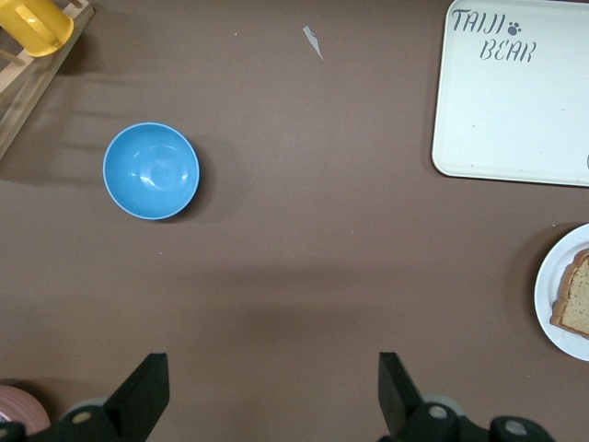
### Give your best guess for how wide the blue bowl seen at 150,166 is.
Maybe 131 millimeters.

